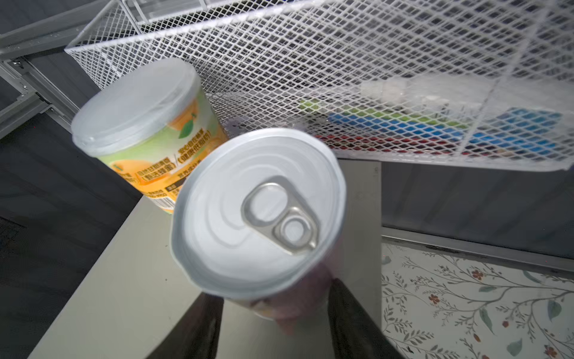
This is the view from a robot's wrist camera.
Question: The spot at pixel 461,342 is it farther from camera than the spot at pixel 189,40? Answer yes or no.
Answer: yes

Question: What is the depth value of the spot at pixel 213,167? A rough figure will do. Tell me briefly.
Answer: Maybe 9 centimeters.

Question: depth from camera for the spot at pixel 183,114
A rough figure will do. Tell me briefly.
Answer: Roughly 11 centimeters from the viewpoint.

